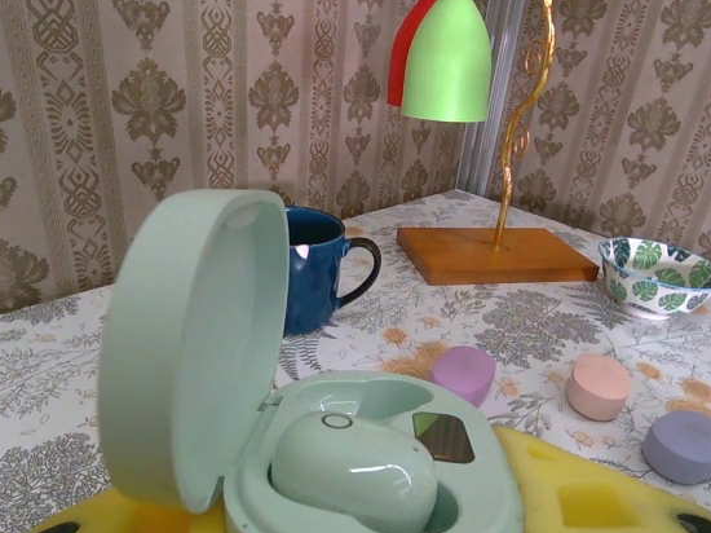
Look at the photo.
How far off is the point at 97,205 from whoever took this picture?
45.9 cm
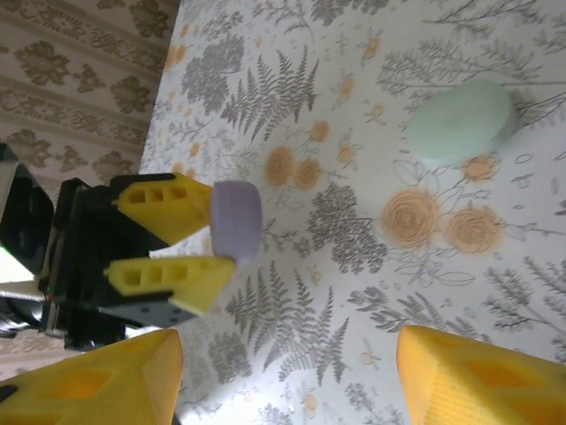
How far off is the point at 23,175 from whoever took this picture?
14.7 cm
